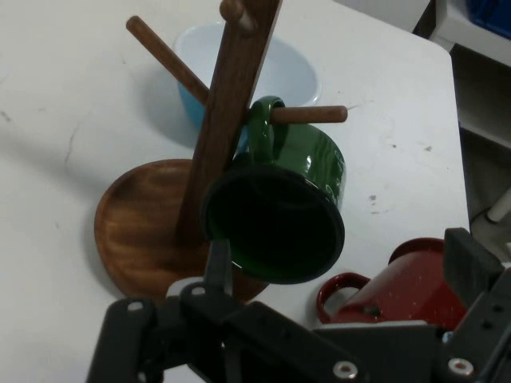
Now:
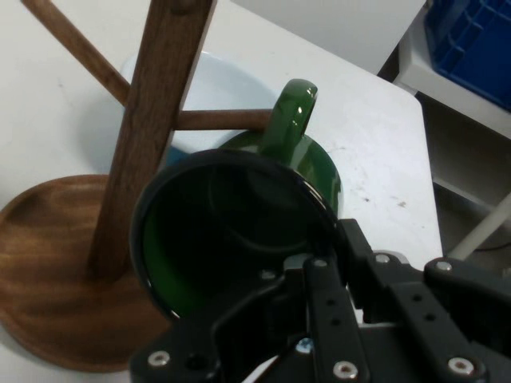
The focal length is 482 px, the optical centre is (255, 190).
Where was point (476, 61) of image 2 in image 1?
out of view
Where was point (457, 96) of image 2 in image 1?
[495, 45]
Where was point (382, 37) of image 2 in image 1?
out of view
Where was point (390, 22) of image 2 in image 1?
out of view
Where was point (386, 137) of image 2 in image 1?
[415, 89]
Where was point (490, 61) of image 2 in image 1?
out of view
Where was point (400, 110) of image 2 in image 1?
[429, 63]
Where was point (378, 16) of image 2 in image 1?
out of view
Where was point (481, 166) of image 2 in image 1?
out of view
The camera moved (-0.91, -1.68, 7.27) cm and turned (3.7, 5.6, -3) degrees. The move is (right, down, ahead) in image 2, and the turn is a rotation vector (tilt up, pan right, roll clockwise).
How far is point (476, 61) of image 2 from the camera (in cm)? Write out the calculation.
In image 1: out of view, so can't triangulate
Depth by eye: about 106.8 cm
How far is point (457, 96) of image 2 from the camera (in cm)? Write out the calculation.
In image 1: (495, 45)
Lens distortion: small
With the camera's turn undone = (495, 45) rotated by (-3.7, -5.6, 3) degrees = (441, 94)
Shift in x = 441 - 457 = -16 px
Pixels from centre = 441 - 255 = 186 px
Depth = (focal length * move right - pixels from centre * move ahead) / shift = (482 * (-0.91) - 186 * 7.27) / (-16) = (-438.62 - 1352.22) / (-16) = -1790.84 / (-16) = 111.9 cm
